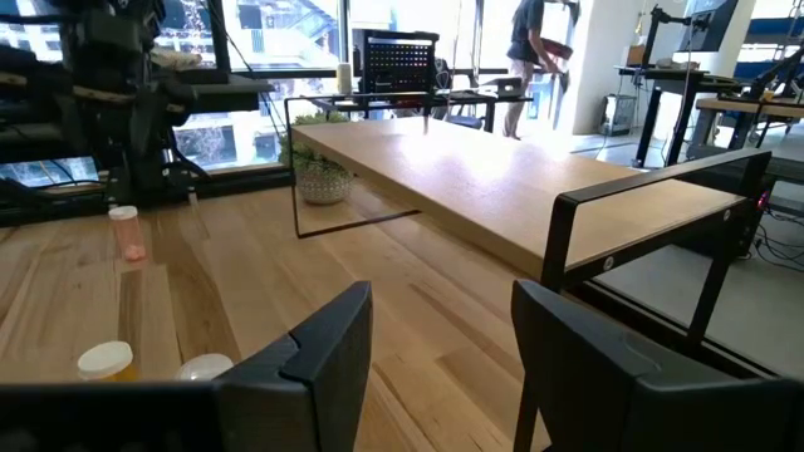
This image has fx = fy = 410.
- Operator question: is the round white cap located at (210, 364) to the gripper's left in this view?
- yes
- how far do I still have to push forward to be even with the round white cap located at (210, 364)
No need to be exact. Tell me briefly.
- Close to 0.10 metres.
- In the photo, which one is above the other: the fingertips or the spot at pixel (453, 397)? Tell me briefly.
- In the photo, the fingertips are above the spot at pixel (453, 397).
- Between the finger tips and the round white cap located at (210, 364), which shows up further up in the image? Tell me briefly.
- In the image, the finger tips appear further up.
